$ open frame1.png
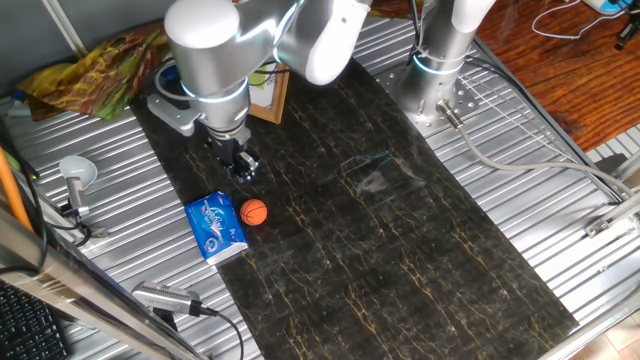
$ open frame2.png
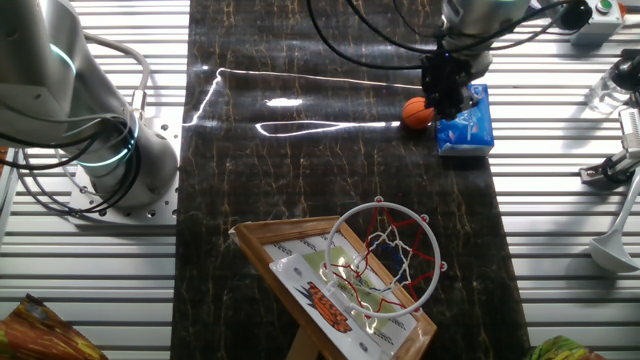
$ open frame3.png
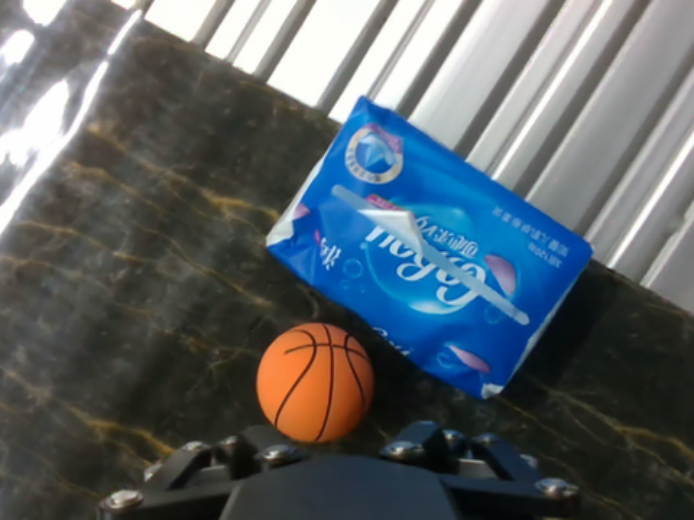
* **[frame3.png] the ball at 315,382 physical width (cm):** 5.8
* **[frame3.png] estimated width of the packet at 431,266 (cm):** 9.4
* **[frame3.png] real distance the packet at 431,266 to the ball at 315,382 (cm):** 7.8
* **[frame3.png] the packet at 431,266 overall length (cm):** 13.8
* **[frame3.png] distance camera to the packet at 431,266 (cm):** 31.0
